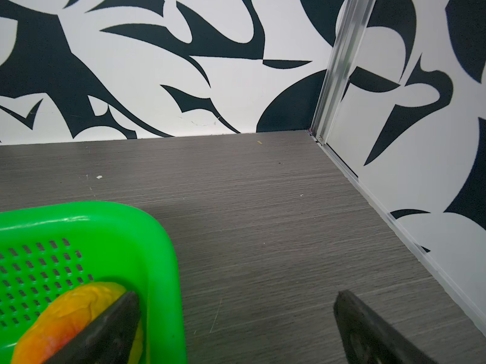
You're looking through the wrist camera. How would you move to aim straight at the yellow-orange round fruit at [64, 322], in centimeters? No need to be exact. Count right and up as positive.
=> (-10, -3)
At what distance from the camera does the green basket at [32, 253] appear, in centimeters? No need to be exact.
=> 14
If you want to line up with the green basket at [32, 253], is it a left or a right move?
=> left
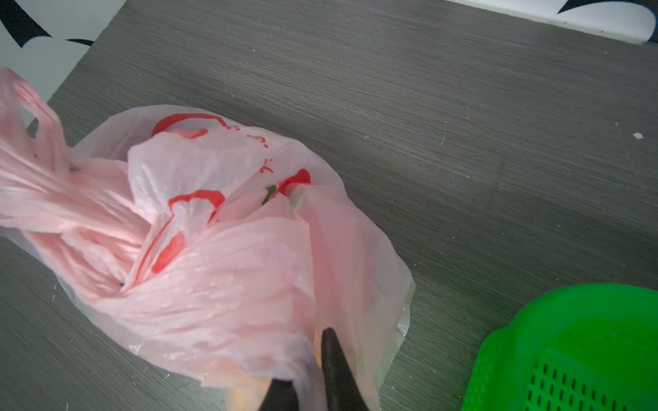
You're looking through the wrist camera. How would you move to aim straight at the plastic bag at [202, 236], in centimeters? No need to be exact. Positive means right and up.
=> (-5, 3)
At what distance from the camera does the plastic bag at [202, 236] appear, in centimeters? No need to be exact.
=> 10
